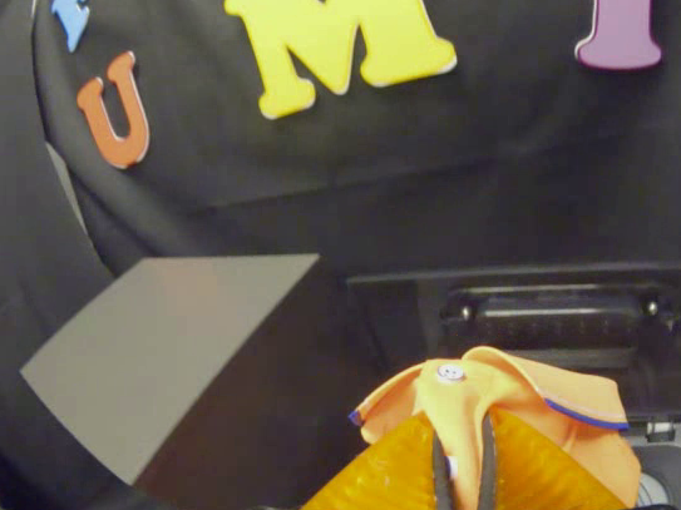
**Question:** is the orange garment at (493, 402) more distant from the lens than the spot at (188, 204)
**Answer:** nope

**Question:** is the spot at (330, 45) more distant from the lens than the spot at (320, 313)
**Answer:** yep

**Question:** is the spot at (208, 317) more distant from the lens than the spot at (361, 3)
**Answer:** nope

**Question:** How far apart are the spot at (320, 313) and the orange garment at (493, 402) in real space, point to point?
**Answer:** 30.5 centimeters

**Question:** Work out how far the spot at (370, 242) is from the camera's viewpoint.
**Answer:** 78.5 centimeters

